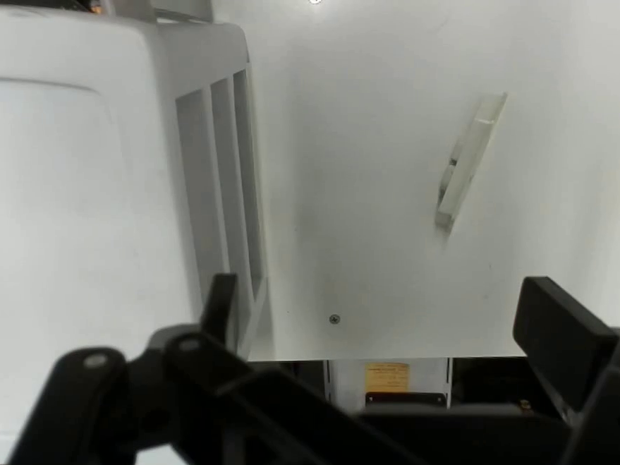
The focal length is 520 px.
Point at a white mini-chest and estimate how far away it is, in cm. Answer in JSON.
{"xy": [5, 247], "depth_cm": 20.5}
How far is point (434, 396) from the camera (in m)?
0.43
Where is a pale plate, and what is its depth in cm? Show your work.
Position in the image: (472, 164)
Edge pixels: (436, 227), (492, 95)
Size in the image = sqrt((492 - 436)**2 + (227 - 95)**2) = 143 px
Actual size ~ 9.2 cm
Distance = focal length * actual size / size in the image = 520 * 9.2 / 143 = 33.5 cm
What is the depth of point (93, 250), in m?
0.20
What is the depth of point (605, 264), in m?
0.36
